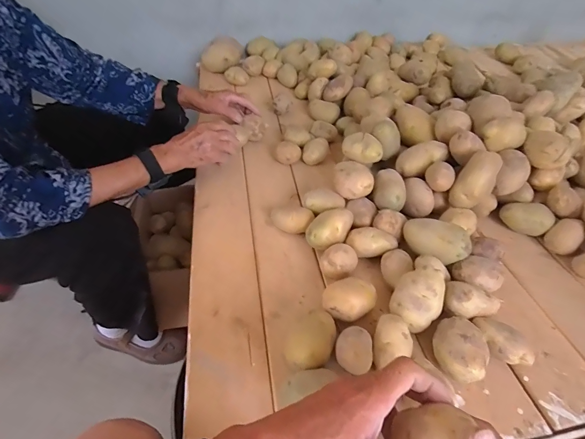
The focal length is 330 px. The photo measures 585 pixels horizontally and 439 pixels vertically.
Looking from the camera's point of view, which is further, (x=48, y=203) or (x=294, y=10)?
(x=294, y=10)

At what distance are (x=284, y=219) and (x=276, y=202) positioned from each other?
0.093 m

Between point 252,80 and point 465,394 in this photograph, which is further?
point 252,80

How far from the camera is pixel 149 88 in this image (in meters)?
0.713

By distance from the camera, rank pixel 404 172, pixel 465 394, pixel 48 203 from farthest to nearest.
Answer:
pixel 404 172
pixel 48 203
pixel 465 394

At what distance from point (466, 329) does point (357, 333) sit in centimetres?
13.9

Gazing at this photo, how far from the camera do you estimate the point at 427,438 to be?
241 millimetres

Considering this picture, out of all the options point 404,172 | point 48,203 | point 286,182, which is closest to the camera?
point 48,203

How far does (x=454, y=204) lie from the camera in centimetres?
56.1

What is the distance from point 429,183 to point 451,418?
409mm

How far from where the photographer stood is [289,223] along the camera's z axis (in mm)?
544

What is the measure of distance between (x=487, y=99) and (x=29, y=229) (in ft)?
2.621

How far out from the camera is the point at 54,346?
2.728 ft

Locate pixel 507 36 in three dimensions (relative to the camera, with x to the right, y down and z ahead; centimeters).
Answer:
(75.5, -64.6, 116.2)

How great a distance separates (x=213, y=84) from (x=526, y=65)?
950mm

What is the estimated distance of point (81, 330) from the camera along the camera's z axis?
868 millimetres

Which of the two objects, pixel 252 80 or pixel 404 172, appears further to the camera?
pixel 252 80

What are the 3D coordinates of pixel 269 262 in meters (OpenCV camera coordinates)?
(-0.037, 0.069, 0.526)

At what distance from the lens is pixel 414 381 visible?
260mm

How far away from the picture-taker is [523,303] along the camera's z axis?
489mm

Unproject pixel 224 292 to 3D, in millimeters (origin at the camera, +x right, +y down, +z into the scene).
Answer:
(-98, 105, 478)

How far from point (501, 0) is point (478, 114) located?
0.756 metres

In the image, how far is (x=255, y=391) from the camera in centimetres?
38.7
